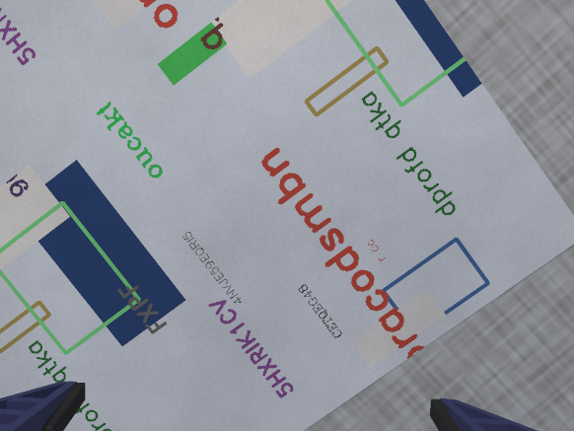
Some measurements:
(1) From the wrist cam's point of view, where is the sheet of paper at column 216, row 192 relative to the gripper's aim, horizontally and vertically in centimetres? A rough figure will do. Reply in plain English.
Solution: The in-plane displacement between the gripper axis and the sheet of paper amounts to 1 centimeter left and 4 centimeters up.
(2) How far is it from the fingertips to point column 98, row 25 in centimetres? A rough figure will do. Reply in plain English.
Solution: Point column 98, row 25 is located 11 centimeters from the end effector's fingertips.
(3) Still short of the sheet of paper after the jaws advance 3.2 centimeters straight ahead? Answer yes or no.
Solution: Yes.
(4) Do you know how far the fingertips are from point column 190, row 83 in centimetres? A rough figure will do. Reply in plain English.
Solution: Point column 190, row 83 sits 9 centimeters from the gripper's fingertips.
